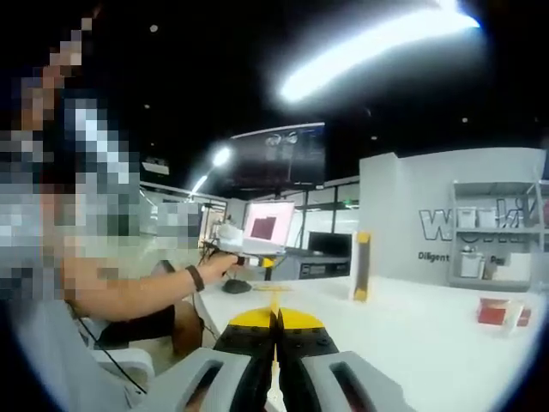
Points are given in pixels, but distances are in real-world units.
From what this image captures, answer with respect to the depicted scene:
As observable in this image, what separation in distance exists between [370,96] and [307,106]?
0.873 m

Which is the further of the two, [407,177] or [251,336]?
[407,177]

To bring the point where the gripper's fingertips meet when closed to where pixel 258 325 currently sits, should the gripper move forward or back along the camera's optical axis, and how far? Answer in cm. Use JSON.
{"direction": "back", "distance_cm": 4.4}

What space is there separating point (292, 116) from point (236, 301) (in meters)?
2.613

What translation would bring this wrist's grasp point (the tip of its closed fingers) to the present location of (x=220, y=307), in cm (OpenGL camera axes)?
(-14.5, -14.8, -26.2)

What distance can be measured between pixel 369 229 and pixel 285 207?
8.039 feet

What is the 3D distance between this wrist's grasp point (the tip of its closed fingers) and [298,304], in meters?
0.410

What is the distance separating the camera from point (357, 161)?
3250 mm

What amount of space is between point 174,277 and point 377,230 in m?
2.992

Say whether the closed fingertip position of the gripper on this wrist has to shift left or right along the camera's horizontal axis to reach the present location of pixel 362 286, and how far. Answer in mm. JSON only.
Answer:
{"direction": "right", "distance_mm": 292}

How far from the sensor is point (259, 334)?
0.075 meters

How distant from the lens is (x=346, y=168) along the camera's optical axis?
11.805 ft

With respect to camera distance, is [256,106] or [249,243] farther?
[256,106]

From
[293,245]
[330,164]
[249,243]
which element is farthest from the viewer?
[293,245]

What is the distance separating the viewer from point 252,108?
2.220 meters

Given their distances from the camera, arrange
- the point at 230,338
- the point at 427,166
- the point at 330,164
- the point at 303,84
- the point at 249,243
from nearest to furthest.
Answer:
the point at 230,338
the point at 249,243
the point at 303,84
the point at 427,166
the point at 330,164

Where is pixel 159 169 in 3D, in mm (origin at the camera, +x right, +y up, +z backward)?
(-3371, 1547, -4266)

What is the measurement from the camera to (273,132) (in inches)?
35.83

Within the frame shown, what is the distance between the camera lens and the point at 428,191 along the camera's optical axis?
6.715 feet

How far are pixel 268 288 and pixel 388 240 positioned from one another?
263.5 cm

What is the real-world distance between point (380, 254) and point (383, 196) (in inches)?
38.18

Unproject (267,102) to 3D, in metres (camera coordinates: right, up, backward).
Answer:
(-0.125, 1.643, -2.074)

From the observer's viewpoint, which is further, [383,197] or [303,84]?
[383,197]

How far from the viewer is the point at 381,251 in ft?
8.471

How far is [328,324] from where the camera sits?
362 millimetres

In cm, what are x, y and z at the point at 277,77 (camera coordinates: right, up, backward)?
(1.2, 169.6, -161.1)

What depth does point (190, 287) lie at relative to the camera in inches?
15.85
